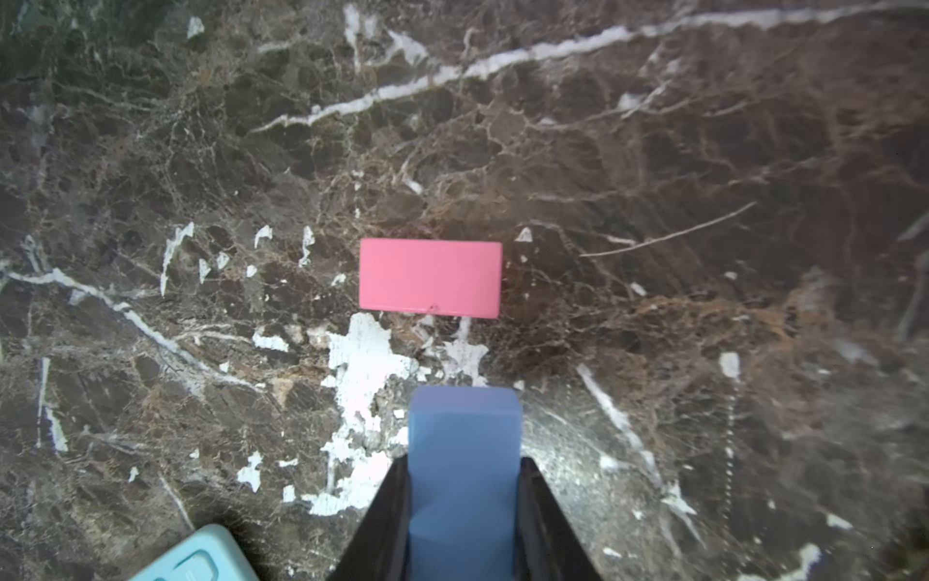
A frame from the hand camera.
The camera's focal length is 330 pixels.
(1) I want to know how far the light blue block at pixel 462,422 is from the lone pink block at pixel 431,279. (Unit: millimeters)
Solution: 65 millimeters
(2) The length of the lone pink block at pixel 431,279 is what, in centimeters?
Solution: 6.0 centimeters
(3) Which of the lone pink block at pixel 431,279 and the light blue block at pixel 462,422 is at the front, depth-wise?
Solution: The light blue block
